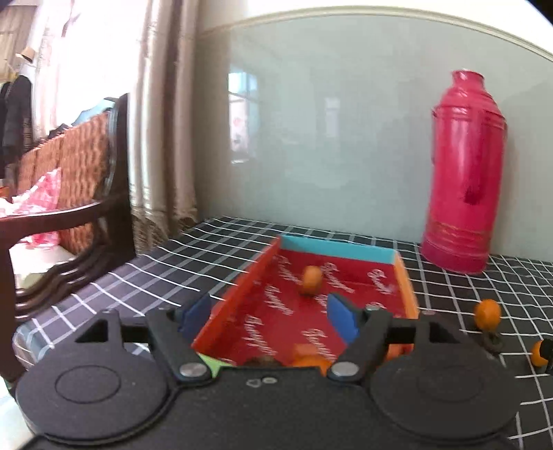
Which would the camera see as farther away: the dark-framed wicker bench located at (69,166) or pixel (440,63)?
The farther one is the dark-framed wicker bench located at (69,166).

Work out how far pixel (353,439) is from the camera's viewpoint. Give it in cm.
Depth: 3.7 centimetres.

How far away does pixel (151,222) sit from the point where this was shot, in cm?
It's about 59.4 centimetres away.

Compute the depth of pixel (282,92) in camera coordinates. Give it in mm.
Approximately 543 millimetres.

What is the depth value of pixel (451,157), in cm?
I'd estimate 33.5 centimetres.

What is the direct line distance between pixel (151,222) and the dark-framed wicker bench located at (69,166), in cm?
It's about 53.9 centimetres.

